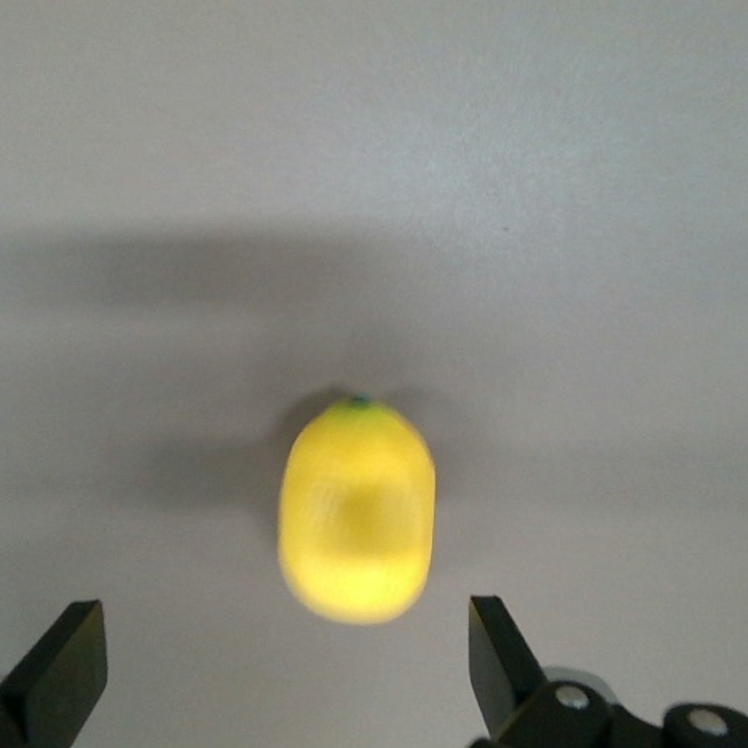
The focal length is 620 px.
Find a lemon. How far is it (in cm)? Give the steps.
Pixel: (361, 484)
Endpoints: (357, 397), (357, 622)
Apparent size = 622 - 397 = 225 px
Actual size ~ 8.5 cm
Distance = focal length * actual size / apparent size = 620 * 8.5 / 225 = 23.4 cm
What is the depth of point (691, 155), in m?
0.23
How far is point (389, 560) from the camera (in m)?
0.22
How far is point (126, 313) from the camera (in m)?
0.26
